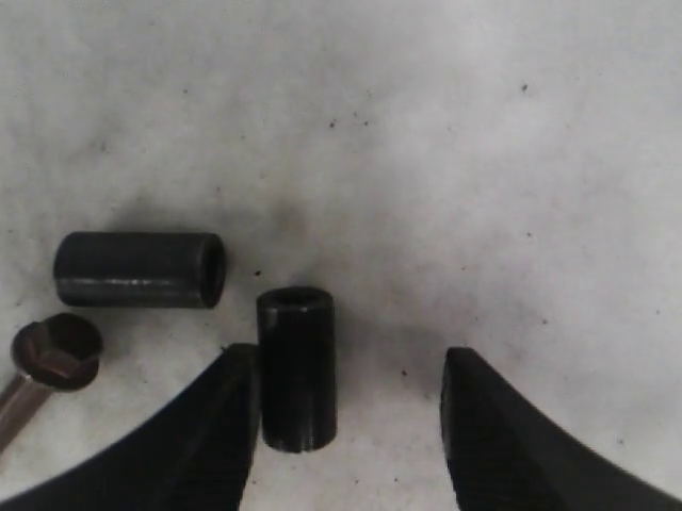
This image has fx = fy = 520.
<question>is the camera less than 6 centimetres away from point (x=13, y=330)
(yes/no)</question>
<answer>No.</answer>
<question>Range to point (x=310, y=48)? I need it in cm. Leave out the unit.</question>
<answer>12.1</answer>
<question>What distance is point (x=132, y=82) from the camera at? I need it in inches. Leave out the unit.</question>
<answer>4.9</answer>
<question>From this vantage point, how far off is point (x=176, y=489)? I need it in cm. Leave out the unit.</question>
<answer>6.6</answer>
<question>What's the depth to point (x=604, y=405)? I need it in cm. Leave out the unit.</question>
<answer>12.8</answer>
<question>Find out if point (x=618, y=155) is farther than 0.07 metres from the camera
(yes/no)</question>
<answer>Yes.</answer>
